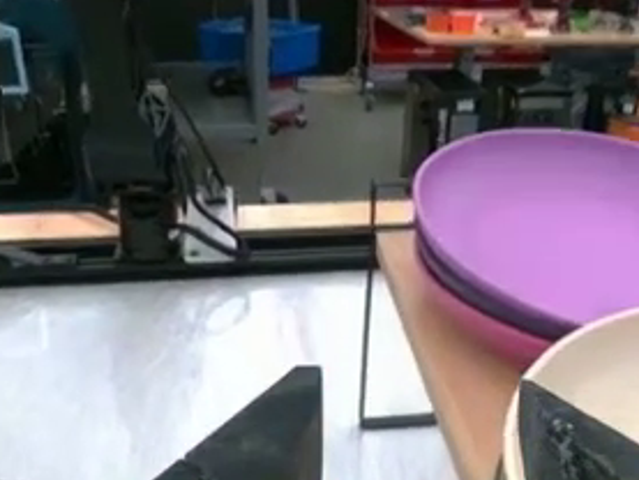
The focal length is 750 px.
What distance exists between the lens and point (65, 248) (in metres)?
0.736

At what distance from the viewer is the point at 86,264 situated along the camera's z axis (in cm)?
70.2

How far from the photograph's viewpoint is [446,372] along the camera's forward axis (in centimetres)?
31.8

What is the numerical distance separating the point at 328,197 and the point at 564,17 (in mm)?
1291

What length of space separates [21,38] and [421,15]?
161.3 centimetres

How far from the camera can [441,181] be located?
382 millimetres

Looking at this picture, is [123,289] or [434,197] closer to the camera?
[434,197]

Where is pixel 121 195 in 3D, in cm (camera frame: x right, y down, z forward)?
(-18.0, -4.1, 68.2)

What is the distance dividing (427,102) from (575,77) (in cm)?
65.5

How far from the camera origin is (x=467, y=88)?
9.851 feet

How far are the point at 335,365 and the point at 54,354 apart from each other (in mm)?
223

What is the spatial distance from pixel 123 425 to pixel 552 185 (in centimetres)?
32.0

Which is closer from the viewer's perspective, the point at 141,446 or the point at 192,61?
the point at 141,446

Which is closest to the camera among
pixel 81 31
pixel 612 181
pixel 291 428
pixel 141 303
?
pixel 291 428

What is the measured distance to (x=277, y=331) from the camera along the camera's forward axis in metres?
0.622

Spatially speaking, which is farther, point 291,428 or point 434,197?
point 434,197

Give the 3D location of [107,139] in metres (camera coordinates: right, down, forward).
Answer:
(-0.178, -0.084, 0.631)

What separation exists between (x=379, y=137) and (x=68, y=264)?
317.8 centimetres

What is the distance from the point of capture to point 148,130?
62.9 cm

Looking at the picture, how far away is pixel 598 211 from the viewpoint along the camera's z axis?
0.404 m

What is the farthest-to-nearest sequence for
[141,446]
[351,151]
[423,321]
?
1. [351,151]
2. [141,446]
3. [423,321]

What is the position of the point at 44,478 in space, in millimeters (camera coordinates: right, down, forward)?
(-169, 147, 456)

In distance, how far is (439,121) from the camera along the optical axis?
2.989 m
